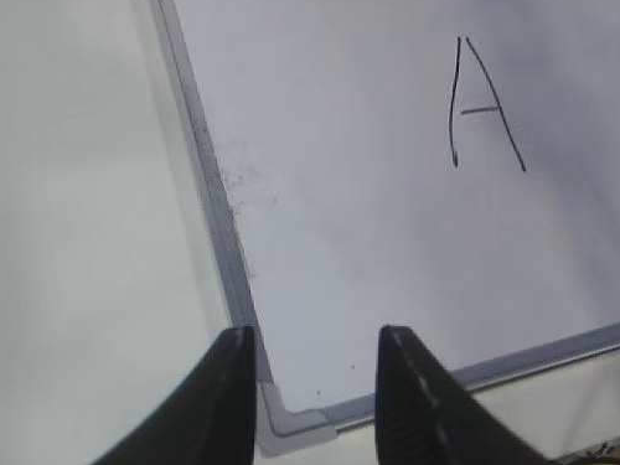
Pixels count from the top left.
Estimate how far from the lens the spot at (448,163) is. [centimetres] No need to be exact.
Estimated at 46 cm.
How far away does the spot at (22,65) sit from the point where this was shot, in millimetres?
Roughly 448 mm from the viewpoint.
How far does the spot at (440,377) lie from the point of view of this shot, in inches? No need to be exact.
4 in from the camera.
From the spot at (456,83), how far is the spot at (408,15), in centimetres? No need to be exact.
Roughly 7 cm in a straight line.
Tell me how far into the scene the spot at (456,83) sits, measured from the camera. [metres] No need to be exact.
Roughly 0.48 m.
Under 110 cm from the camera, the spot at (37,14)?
yes
